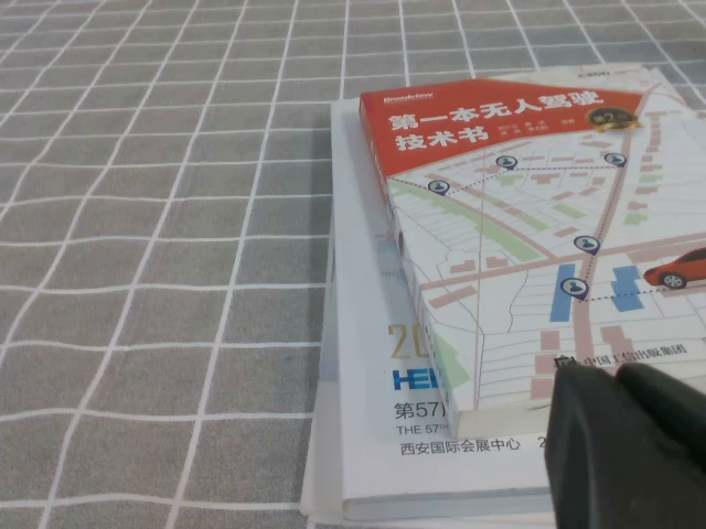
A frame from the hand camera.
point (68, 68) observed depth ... 0.54 m
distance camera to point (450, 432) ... 0.23 m
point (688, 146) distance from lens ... 0.33 m
